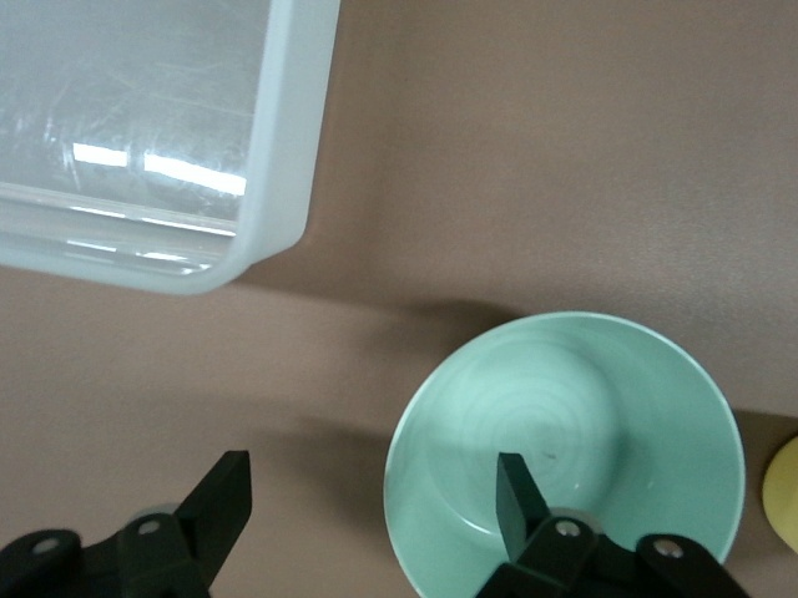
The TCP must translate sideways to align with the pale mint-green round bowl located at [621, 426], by one hundred one millimetres right.
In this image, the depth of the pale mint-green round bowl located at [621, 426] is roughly two hundred millimetres.
